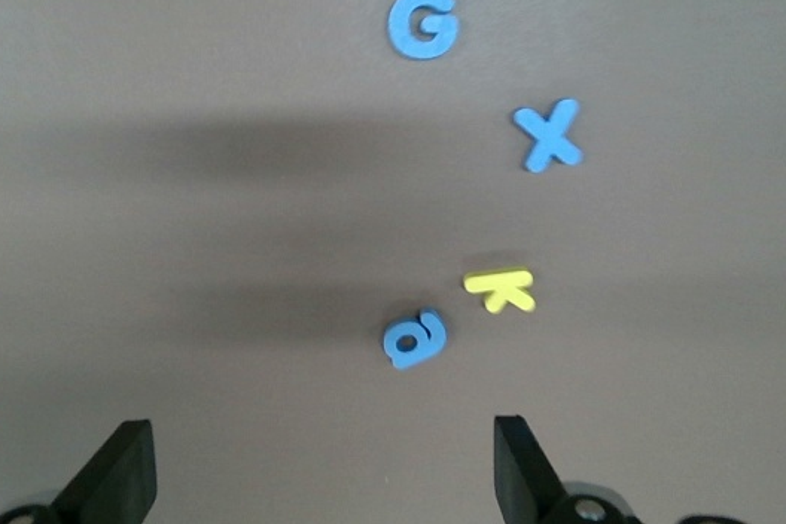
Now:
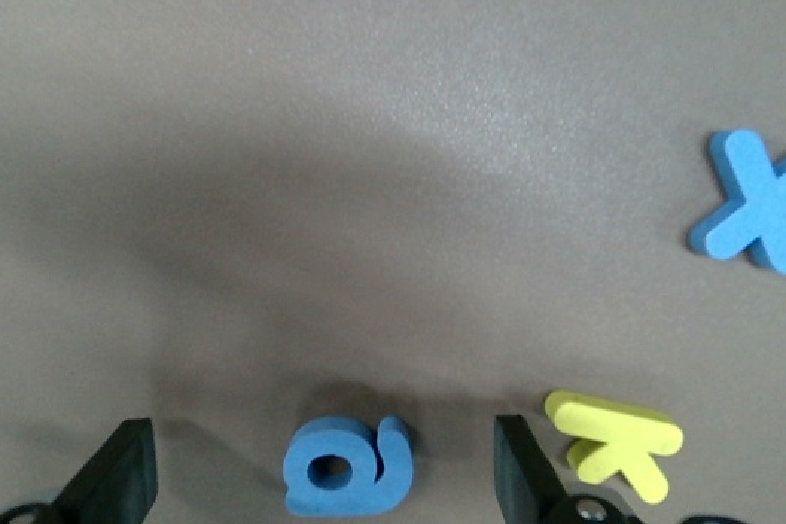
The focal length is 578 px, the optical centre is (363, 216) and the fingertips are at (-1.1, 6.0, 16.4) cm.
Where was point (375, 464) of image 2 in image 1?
[425, 332]
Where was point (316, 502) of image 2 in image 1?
[406, 359]
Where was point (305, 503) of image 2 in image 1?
[402, 362]
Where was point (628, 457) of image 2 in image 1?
[508, 293]
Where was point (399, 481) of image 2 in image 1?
[440, 335]
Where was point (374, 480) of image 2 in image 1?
[428, 339]
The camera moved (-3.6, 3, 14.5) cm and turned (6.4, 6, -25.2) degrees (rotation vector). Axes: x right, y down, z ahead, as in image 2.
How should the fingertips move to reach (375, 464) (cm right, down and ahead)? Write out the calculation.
Same point in image 1: (425, 332)
Lens distortion: small
With the camera's turn undone = (425, 332) rotated by (-6.4, -6, 25.2) degrees = (296, 402)
Disparity in x = 296 - 375 = -79 px
Pixels from centre = 296 - 363 = -67 px
Depth = (focal length × move right - pixels from centre × move ahead) / disparity = (578 × (-3.6) - (-67) × 14.5) / (-79) = (-2080.8 - (-971.5)) / (-79) = -1109.3 / (-79) = 14.0 cm
Right of the camera = (x - centre x) × depth / focal length = (375 - 363) × 14.0 / 578 = 0.3 cm
Down from the camera = (y - centre y) × depth / focal length = (464 - 216) × 14.0 / 578 = 6.0 cm
From the fingertips = (right, down, depth) - fingertips = (0.3, 6.0, 14.0) - (-1.1, 6.0, 16.4) = (1.4, 0.0, -2.4) cm
Between the fingers? yes
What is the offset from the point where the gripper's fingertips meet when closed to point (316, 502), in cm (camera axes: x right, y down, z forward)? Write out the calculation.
Same point in image 1: (406, 359)
Lens distortion: small
With the camera's turn undone = (406, 359) rotated by (-6.4, -6, 25.2) degrees = (266, 420)
Disparity in y = 420 - 502 = -82 px
Pixels from centre = 420 - 216 = 204 px
Depth = (focal length × move down - pixels from centre × move ahead) / disparity = (578 × 3 - 204 × 14.5) / (-82) = (1734 - 2958) / (-82) = -1224 / (-82) = 14.9 cm
Right of the camera = (x - centre x) × depth / focal length = (316 - 363) × 14.9 / 578 = -1.2 cm
Down from the camera = (y - centre y) × depth / focal length = (502 - 216) × 14.9 / 578 = 7.4 cm
From the fingertips = (right, down, depth) - fingertips = (-1.2, 7.4, 14.9) - (-1.1, 6.0, 16.4) = (-0.1, 1.4, -1.5) cm
Between the fingers? maybe
